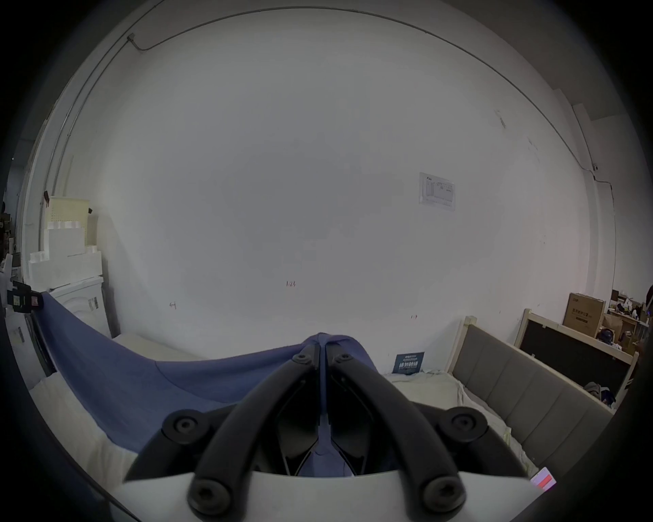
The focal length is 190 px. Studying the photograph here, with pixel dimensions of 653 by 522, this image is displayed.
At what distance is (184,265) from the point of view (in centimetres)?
77.4

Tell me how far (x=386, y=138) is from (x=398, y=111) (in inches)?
8.32

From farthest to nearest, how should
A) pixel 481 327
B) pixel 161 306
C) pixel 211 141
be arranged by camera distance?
1. pixel 481 327
2. pixel 161 306
3. pixel 211 141

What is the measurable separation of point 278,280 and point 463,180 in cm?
109.5

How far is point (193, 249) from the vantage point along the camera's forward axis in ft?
2.526

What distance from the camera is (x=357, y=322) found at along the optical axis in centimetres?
86.3

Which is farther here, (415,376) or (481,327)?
(481,327)

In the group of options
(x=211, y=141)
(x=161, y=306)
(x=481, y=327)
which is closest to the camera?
(x=211, y=141)

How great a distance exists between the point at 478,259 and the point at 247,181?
126.4 cm

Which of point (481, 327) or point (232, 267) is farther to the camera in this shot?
point (481, 327)

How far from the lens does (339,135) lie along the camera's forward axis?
771 millimetres

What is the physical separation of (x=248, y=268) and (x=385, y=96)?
1.135 metres

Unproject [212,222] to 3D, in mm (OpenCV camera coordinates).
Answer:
(-518, -179, 765)

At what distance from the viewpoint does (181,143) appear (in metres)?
0.698

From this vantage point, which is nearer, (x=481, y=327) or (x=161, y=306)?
(x=161, y=306)

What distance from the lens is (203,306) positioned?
80.1cm

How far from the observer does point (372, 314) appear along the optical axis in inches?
34.03

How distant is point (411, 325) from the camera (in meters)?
0.887

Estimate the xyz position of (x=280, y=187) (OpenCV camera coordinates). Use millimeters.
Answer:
(-200, -320, 777)

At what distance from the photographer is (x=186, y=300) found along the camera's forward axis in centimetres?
79.2

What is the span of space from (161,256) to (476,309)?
178.8 cm

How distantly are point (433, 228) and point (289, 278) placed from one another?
2.366ft

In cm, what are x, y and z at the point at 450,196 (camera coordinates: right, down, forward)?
(63.9, -33.9, 83.6)
